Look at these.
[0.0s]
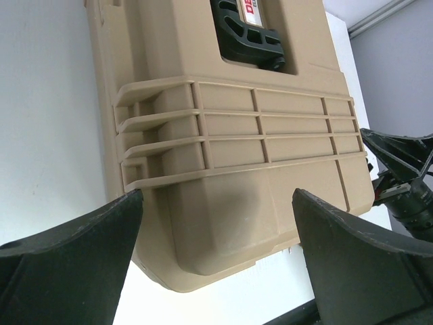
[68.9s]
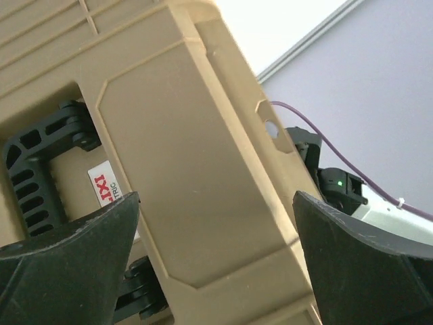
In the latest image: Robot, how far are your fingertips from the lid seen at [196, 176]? 0.031 m
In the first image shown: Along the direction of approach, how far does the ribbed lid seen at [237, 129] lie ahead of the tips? 0.046 m
